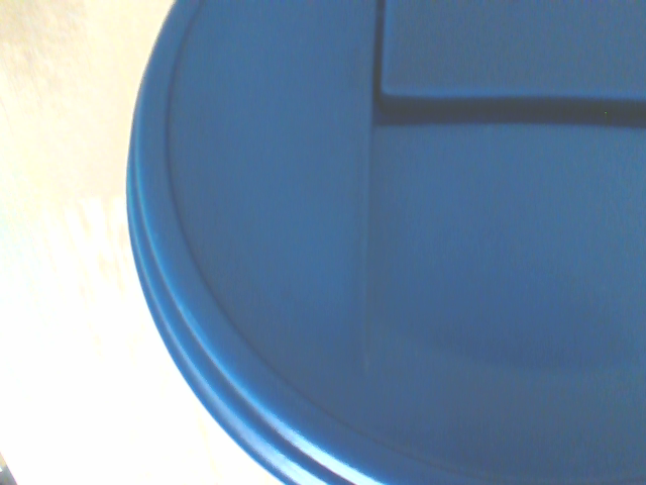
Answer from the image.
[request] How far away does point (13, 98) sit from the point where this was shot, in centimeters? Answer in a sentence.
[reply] Its depth is about 27.2 cm.
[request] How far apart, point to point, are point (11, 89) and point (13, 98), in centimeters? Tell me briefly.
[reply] Looks like 0.4 cm.
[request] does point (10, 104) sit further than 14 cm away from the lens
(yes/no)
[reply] Yes.
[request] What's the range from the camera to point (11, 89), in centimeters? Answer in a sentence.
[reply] It's about 27.0 cm away.
